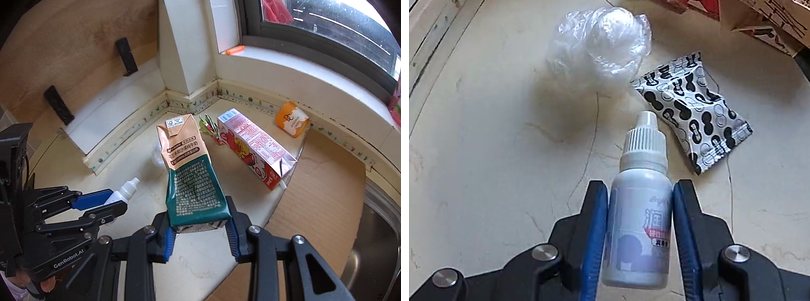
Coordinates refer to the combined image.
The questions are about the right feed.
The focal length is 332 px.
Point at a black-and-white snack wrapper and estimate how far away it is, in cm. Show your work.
Location: (693, 111)
Edge pixels: (661, 65), (728, 154)
Apparent span = √((728 - 661)² + (154 - 65)²) = 111 px
Real span ≈ 7.5 cm
Distance from the camera = focal length × real span / apparent span = 332 × 7.5 / 111 = 22.4 cm
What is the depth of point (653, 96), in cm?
21.2
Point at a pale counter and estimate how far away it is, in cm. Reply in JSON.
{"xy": [464, 228], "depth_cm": 17.6}
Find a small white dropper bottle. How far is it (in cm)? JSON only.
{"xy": [639, 216], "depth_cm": 10.9}
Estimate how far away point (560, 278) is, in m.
0.076
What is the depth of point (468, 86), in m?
0.227
